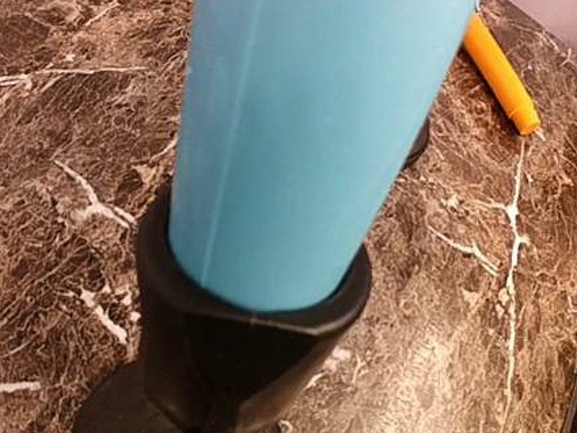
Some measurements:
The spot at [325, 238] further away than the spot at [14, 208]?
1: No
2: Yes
1
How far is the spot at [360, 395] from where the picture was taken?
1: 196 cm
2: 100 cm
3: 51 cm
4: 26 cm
4
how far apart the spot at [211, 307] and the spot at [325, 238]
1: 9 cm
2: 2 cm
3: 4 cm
2
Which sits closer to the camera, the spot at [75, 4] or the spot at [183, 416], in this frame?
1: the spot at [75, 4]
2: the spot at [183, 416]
2
